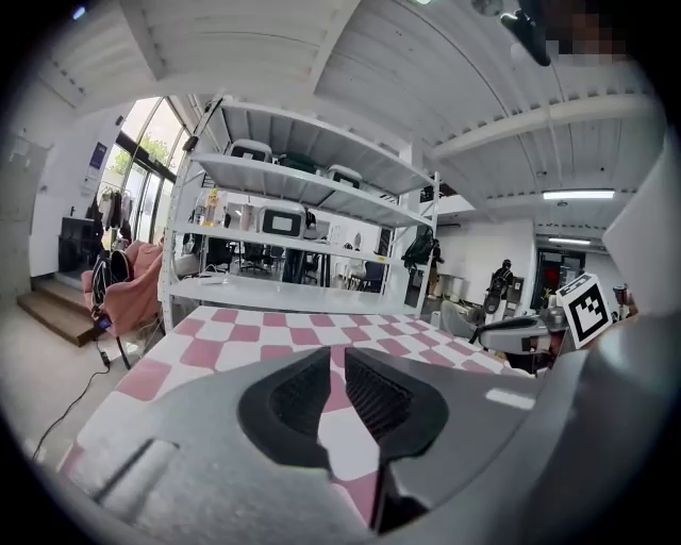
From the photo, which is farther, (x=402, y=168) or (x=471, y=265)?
(x=471, y=265)

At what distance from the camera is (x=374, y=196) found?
1.117 meters

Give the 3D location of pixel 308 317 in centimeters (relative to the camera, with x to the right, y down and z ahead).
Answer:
(-9.9, 15.5, 49.9)

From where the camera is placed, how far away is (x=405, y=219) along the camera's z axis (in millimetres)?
1412

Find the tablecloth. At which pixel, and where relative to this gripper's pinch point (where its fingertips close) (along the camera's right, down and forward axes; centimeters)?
(266, 336), offset (-17.7, 10.4, 23.1)

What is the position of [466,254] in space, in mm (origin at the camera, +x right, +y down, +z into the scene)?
(3515, -400, 3753)

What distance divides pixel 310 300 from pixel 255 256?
3.332 metres

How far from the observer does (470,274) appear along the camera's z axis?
360.7 cm

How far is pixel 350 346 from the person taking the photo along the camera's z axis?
0.370 meters

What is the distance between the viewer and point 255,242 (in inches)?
34.07

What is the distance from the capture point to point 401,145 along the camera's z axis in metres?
1.810

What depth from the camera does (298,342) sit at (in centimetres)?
35.0

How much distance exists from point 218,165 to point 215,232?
43.7 centimetres

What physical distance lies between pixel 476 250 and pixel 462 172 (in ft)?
7.519

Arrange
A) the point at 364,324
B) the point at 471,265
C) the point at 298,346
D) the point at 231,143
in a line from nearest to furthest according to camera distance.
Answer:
the point at 298,346 → the point at 364,324 → the point at 231,143 → the point at 471,265

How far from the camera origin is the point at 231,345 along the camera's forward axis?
0.273 meters

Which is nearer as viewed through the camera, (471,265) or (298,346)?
(298,346)

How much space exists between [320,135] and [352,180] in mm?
434
